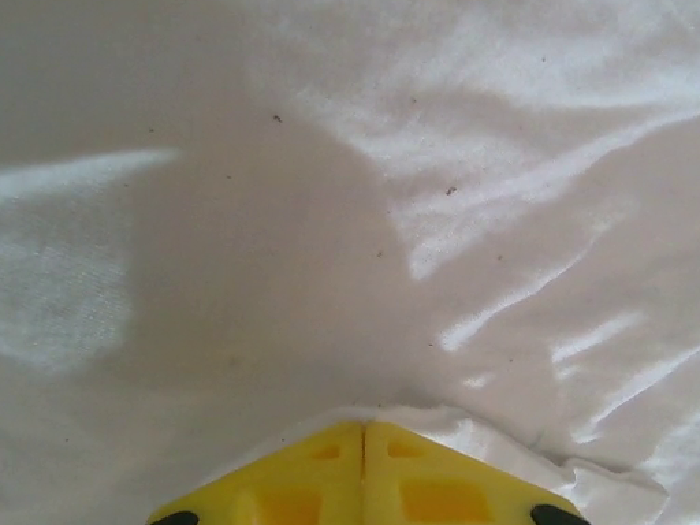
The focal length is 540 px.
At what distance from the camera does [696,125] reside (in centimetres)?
13.8

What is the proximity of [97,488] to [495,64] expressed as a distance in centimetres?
13.2

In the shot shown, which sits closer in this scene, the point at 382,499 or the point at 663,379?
the point at 382,499

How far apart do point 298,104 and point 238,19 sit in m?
0.02

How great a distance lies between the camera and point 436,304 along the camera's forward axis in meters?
0.14

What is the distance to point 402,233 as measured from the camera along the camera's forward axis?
12.4 cm

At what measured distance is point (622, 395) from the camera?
6.86 inches

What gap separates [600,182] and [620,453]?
0.11 metres

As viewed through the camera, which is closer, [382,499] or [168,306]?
[382,499]

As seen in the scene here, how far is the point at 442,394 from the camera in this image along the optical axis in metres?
0.15

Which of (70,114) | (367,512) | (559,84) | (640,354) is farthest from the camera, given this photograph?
(640,354)

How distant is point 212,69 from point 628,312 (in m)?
0.13

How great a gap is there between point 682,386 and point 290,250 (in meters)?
0.15

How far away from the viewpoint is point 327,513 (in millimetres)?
68

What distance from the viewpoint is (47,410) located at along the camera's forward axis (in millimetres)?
114

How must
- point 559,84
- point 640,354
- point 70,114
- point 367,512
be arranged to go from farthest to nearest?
point 640,354 → point 559,84 → point 70,114 → point 367,512

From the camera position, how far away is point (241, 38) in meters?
0.10

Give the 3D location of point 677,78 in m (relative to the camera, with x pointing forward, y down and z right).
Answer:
(0.131, -0.046, 0.081)

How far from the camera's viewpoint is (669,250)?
0.15m

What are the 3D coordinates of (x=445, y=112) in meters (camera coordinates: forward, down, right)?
(0.115, -0.032, 0.021)

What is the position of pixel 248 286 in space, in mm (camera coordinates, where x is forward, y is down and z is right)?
(117, 5, -22)

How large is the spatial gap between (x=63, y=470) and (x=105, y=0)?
99 millimetres

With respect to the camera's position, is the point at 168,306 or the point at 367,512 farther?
the point at 168,306
